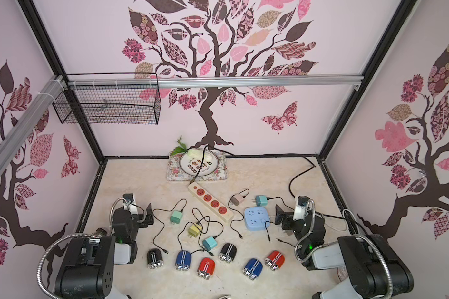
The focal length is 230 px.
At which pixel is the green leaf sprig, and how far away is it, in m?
(182, 149), 1.211 m
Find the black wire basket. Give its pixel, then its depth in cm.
(102, 99), 95.6 cm
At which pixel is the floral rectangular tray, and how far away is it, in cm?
(174, 172), 115.9 cm
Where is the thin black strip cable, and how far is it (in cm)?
(227, 155), 125.2 cm
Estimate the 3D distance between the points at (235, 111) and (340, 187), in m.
0.642
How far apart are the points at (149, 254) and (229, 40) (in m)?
0.835
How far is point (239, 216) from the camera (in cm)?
100.7
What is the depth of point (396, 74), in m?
0.882
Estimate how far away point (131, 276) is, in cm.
86.1
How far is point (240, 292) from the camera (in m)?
0.817
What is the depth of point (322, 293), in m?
0.660
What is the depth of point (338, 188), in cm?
116.0
